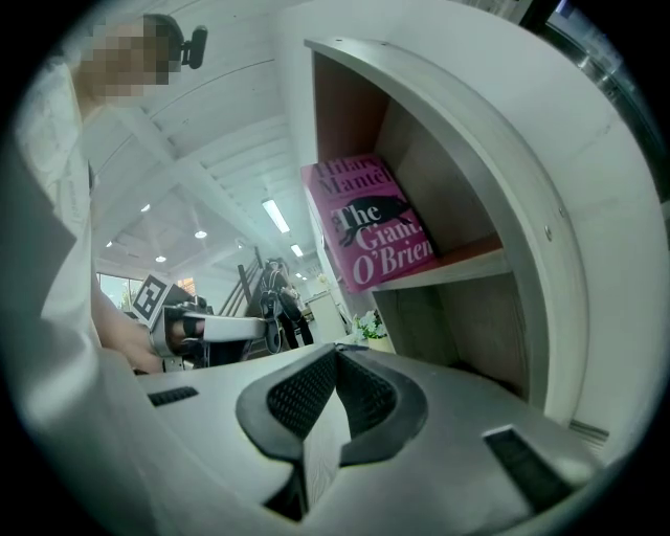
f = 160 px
> Verify: pixel (255, 197) has smaller depth from the camera than pixel (251, 228).
yes
> Verify: pixel (418, 219) has smaller depth from the camera than pixel (267, 128).
yes
> Verify: pixel (252, 228) has smaller depth from the camera than pixel (261, 197).
no
> How far away from the viewer does pixel (482, 272) sit? Reply in plain English.
Estimated at 0.07 metres.
> How far off is pixel (482, 272) from pixel (251, 228)? Reply in plain English.
~3.39 metres
> What's the 3D distance pixel (252, 228) to pixel (267, 128)? Reply in plain English.
Just about 1.95 metres.
> Give an estimate of the distance between pixel (255, 197) and pixel (261, 197). Reply in plain English.
I'd say 0.09 metres.
